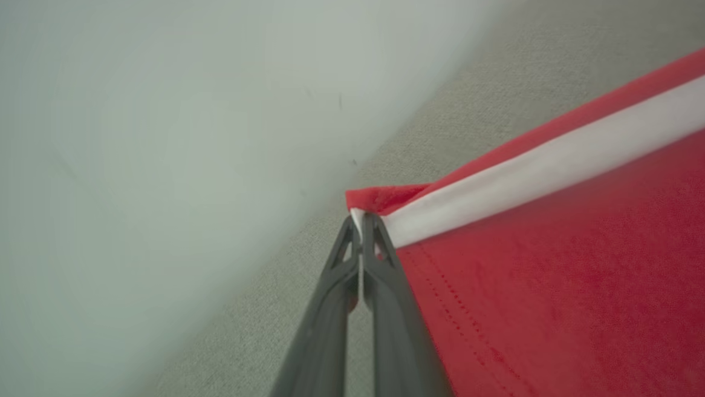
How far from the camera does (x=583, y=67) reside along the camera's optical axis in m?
0.246

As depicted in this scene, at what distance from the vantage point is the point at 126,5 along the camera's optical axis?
0.265m

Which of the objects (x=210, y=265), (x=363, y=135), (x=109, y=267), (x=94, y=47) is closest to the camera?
(x=94, y=47)

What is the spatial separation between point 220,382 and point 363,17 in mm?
425

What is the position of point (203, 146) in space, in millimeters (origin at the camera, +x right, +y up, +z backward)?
(-168, 59, -338)

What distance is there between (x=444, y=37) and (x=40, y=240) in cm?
57.9

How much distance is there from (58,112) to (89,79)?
40mm

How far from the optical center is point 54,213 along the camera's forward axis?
0.281 m

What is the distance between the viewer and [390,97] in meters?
0.458

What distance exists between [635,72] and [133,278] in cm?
52.6

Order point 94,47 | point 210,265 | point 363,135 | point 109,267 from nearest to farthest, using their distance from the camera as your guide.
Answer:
1. point 94,47
2. point 109,267
3. point 210,265
4. point 363,135

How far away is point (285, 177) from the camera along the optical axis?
1.336 ft

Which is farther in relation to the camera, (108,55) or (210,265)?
(210,265)

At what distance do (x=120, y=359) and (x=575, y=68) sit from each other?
23.52 inches

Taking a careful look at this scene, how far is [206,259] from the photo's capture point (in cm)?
38.1

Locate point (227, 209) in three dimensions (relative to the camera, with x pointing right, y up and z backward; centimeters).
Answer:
(-15.9, -1.5, -37.7)

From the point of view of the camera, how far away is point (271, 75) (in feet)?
1.165

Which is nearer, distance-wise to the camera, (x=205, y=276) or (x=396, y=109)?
(x=205, y=276)

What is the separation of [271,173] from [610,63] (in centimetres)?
36.5

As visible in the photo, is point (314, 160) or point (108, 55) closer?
point (108, 55)

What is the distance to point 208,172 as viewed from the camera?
1.151 ft

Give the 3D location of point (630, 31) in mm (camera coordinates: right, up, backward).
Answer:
(249, 150, -254)

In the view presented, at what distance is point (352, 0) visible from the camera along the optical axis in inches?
14.87
